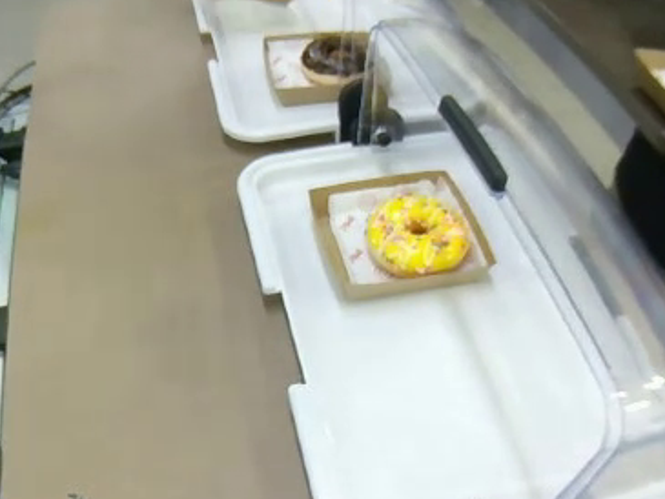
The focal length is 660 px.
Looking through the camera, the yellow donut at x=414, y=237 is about 0.600 m away.
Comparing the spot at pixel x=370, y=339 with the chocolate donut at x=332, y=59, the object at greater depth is the chocolate donut at x=332, y=59.
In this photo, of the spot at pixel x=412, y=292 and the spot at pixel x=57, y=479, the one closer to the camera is the spot at pixel x=57, y=479.
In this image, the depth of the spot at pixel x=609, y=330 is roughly 0.338 m.
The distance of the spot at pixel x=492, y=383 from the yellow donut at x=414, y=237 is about 0.152 m.
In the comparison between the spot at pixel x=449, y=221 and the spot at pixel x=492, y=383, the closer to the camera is the spot at pixel x=492, y=383.
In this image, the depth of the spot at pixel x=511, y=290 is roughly 0.590 m.
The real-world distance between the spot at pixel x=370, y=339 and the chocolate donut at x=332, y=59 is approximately 0.420 m.
